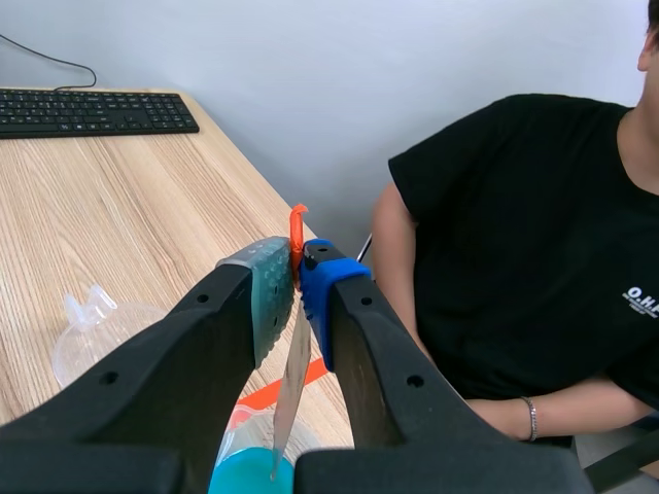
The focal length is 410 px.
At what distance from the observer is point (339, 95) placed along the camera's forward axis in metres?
0.812

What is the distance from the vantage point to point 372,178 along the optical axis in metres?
0.931

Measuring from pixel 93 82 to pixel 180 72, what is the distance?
0.618ft

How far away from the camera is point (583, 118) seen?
56.3 centimetres

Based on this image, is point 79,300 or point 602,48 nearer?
point 79,300

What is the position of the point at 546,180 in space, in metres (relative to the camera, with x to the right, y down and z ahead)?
(0.303, -0.093, 0.576)

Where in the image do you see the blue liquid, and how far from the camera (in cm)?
(250, 473), 33.7 cm

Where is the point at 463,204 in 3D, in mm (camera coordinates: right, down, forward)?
(209, -66, 657)

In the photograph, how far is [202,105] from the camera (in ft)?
2.738

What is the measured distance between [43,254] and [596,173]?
702mm

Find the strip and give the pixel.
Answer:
(292,395)

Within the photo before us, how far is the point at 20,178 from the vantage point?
51.7 cm

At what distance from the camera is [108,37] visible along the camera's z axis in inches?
29.84

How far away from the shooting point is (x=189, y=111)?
774mm

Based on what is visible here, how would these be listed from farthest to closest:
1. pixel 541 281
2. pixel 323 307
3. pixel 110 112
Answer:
1. pixel 110 112
2. pixel 541 281
3. pixel 323 307

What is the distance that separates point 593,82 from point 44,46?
1.072m

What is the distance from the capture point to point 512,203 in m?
0.601

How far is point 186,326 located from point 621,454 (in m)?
1.488

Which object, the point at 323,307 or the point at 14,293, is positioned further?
the point at 14,293
